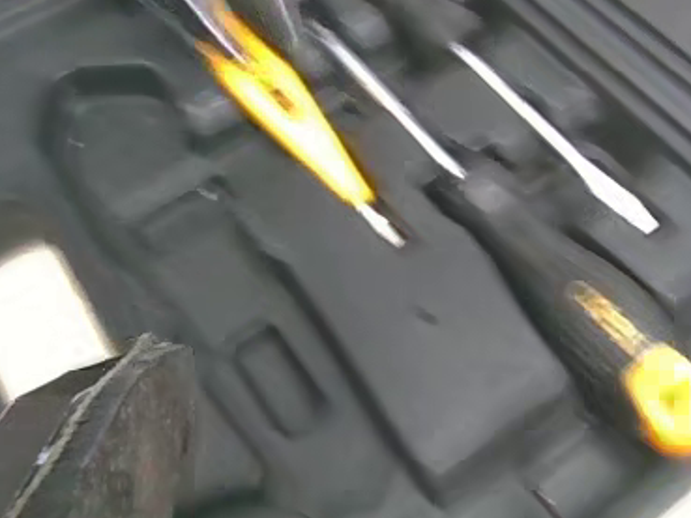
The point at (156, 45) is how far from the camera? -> 22.9 centimetres
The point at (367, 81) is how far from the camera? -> 21.7 centimetres
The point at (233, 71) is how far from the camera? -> 21.5 centimetres
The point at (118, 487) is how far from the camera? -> 7.2 centimetres
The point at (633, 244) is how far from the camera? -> 17.8 centimetres
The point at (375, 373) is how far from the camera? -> 17.0 centimetres
